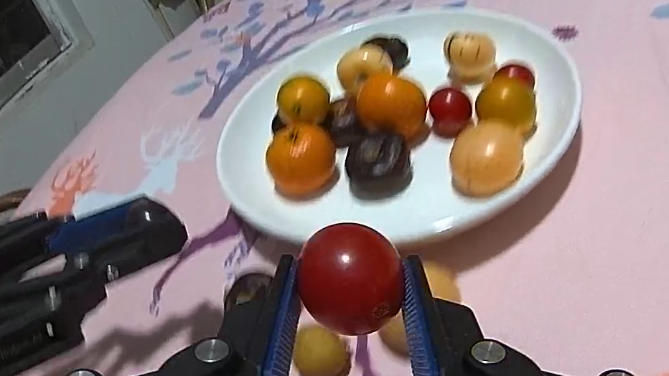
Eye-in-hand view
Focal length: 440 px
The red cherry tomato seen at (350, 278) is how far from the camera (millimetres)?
110 millimetres
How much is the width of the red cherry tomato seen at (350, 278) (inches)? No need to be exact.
1 inch
